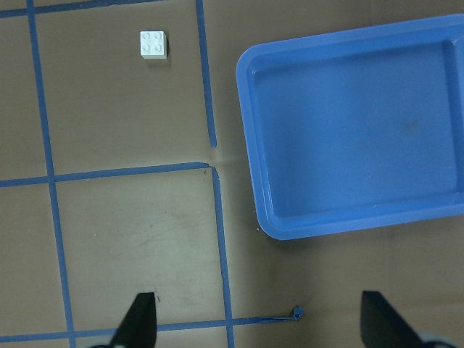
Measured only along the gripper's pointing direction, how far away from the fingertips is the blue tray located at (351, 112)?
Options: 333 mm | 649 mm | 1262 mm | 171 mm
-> 333 mm
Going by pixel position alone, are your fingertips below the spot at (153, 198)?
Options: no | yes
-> yes
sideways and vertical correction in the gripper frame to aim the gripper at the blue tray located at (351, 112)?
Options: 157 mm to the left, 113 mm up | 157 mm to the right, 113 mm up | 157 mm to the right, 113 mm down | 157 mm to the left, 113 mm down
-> 157 mm to the right, 113 mm up
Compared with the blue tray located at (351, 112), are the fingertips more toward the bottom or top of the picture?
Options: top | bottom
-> bottom
